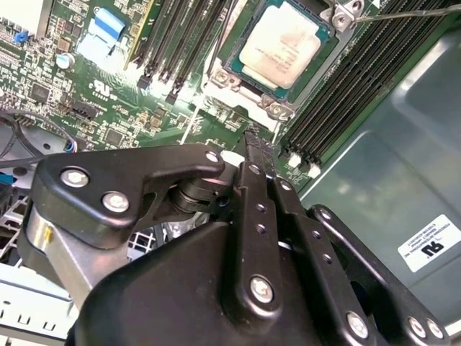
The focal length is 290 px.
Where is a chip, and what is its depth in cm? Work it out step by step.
Pixel: (39, 93)
Opposite edges: (31, 89), (47, 97)
Apparent size = sqrt((47 - 31)**2 + (97 - 89)**2) = 18 px
True size ~ 1.2 cm
Depth = focal length * true size / apparent size = 290 * 1.2 / 18 = 19.3 cm
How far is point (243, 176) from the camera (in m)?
0.112
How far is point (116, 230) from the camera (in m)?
0.067
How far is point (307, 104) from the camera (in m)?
0.215
